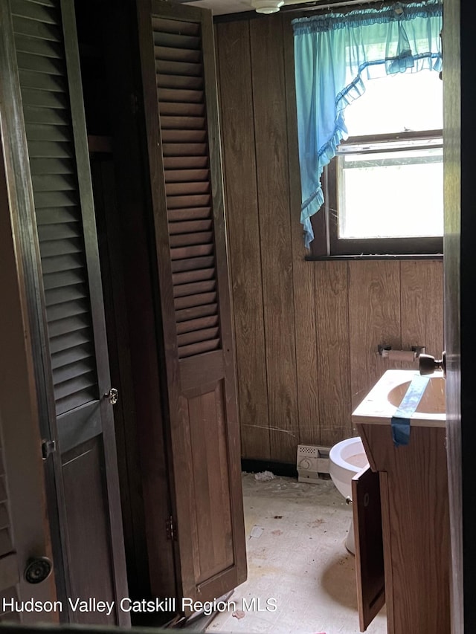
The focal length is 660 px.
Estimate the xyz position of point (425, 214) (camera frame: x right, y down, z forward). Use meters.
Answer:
(0.84, -0.46, 2.97)

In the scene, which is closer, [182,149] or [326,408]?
[182,149]

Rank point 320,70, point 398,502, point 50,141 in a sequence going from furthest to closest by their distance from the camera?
point 320,70, point 398,502, point 50,141

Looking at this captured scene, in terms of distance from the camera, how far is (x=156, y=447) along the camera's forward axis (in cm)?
215

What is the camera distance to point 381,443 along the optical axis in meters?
1.93

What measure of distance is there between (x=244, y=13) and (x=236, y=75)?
0.87ft

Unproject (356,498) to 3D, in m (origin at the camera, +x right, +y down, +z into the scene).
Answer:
(0.35, 0.53, 1.95)

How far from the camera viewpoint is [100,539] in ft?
5.93

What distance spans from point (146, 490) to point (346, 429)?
4.37 ft

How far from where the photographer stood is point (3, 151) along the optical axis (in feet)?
2.91

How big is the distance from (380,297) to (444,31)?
88.0 inches

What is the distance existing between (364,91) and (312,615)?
2101 millimetres

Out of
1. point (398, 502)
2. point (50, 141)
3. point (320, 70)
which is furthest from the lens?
point (320, 70)

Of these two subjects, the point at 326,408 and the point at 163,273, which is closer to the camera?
the point at 163,273

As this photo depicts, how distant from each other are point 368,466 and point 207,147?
114 cm

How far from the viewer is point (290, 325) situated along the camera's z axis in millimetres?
3268

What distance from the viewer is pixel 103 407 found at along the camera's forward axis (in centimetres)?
179

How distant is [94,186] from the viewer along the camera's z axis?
2.12 metres

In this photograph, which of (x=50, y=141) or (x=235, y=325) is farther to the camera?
(x=235, y=325)

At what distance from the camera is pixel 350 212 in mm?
3123

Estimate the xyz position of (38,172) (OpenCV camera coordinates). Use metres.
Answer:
(-0.46, -0.34, 1.54)

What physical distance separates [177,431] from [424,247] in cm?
150

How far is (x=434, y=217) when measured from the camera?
2949 mm
